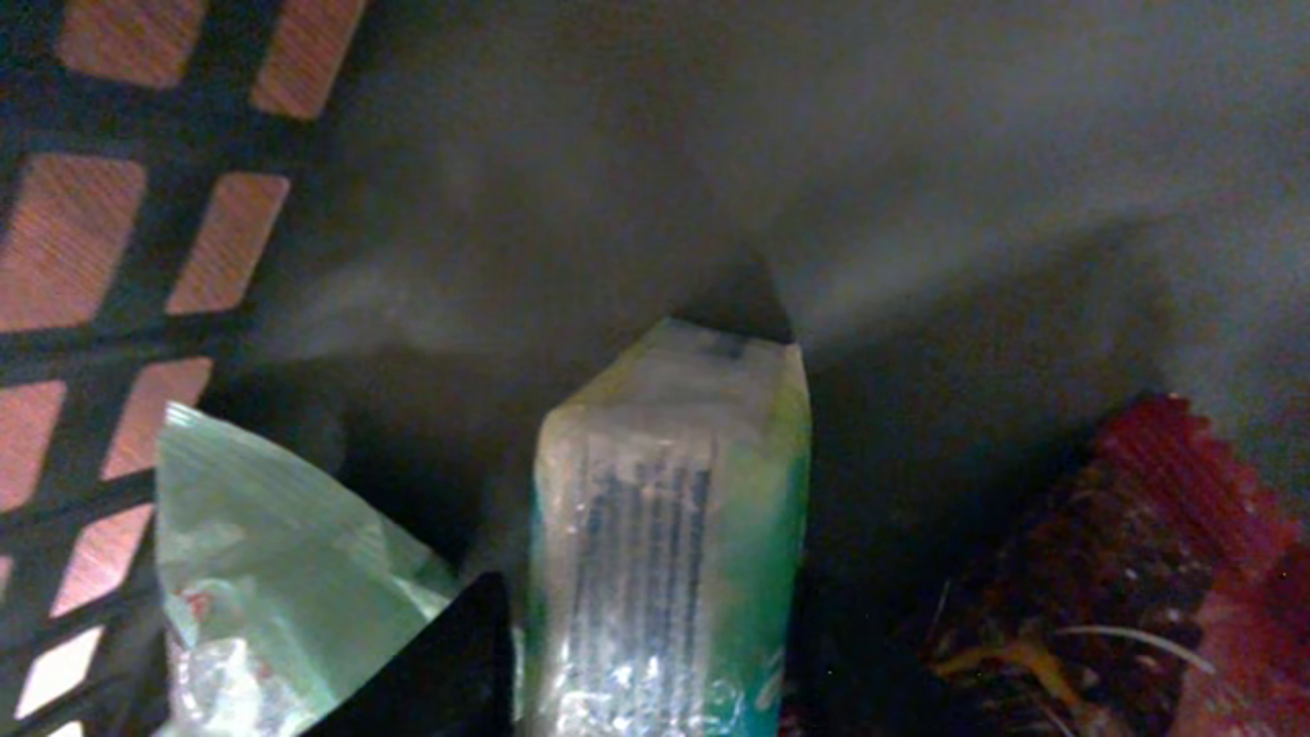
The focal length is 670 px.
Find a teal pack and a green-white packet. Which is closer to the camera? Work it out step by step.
Teal pack: at (676, 443), depth ≈ 7.4 cm
Green-white packet: at (301, 584), depth ≈ 11.3 cm
Compare the depths: 7.4 < 11.3
Answer: teal pack
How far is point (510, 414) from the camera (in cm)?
12.4
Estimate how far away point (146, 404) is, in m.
0.11
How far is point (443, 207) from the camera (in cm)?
11.4
